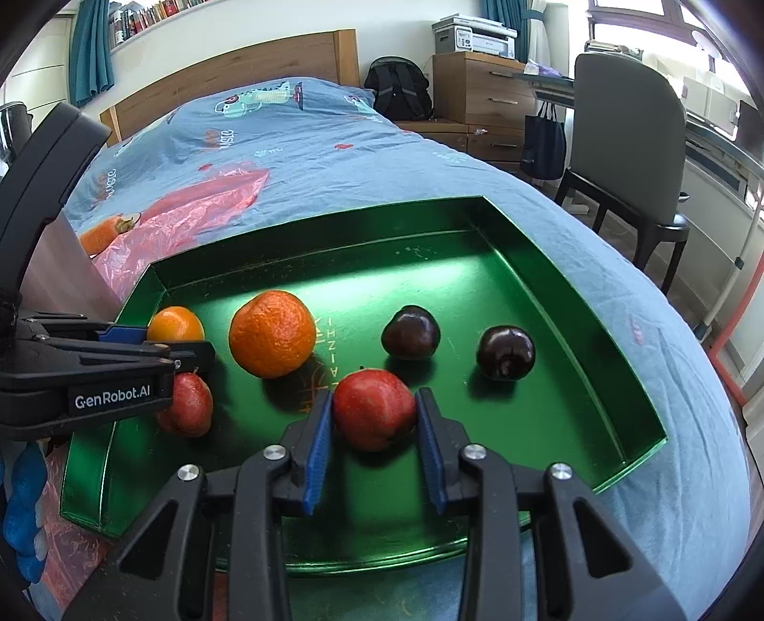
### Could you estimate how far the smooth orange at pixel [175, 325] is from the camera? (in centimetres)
14.4

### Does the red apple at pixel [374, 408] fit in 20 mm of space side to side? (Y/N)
N.

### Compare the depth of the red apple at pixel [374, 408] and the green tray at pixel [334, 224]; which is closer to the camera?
red apple

